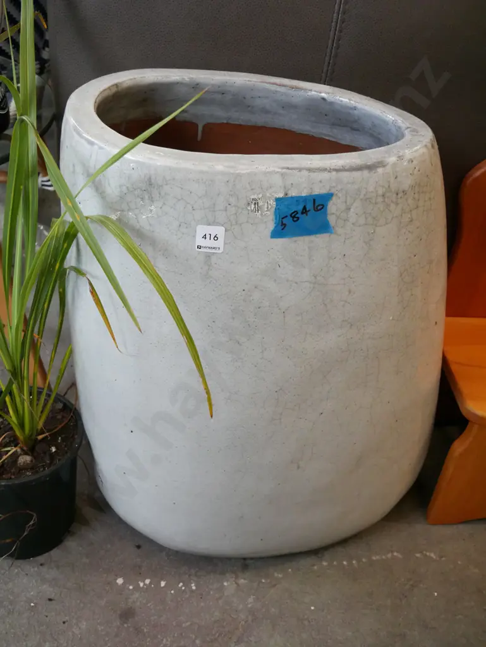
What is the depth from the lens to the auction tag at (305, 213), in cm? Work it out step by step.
Edge pixels: (270, 234), (332, 228)
True size across the line of sight ≈ 7.3 cm
Size in pixels = √((332 − 270)² + (234 − 228)²) = 62 px
Focal length ≈ 750 px
Depth = focal length × true size ÷ size in pixels = 750 × 7.3 ÷ 62 = 88.3 cm
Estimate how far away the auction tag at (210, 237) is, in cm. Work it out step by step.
Edge pixels: (195, 239), (224, 239)
True size across the line of sight ≈ 3.3 cm
Size in pixels = 224 − 195 = 29 px
Depth = focal length × true size ÷ size in pixels = 750 × 3.3 ÷ 29 = 85.3 cm
